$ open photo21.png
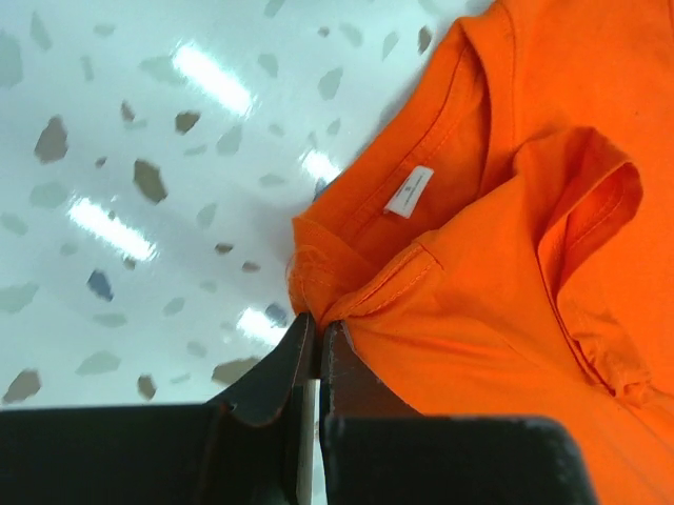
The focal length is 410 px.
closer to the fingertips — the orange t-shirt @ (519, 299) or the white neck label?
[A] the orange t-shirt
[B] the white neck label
[B]
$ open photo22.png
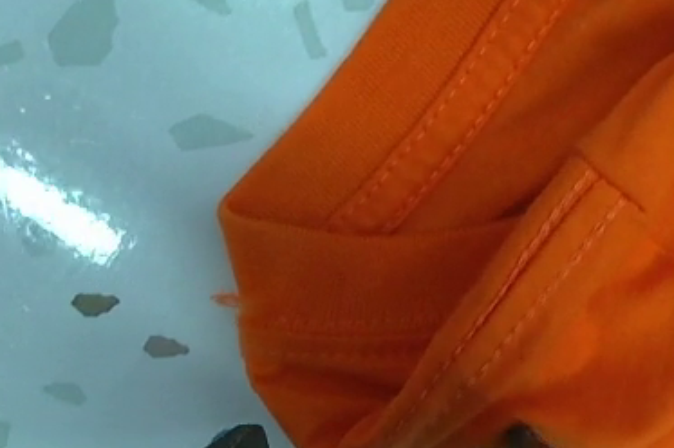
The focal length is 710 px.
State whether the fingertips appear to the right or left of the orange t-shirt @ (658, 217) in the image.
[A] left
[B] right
[A]
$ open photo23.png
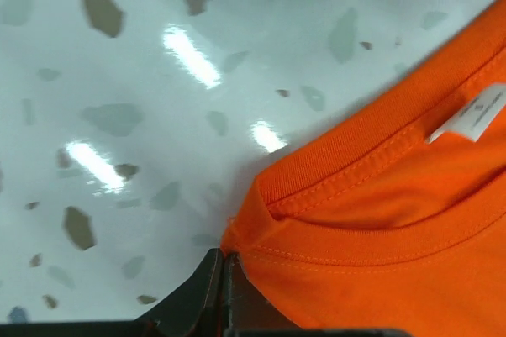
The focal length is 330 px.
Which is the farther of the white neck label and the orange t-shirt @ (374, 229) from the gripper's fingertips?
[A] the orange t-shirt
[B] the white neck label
[B]
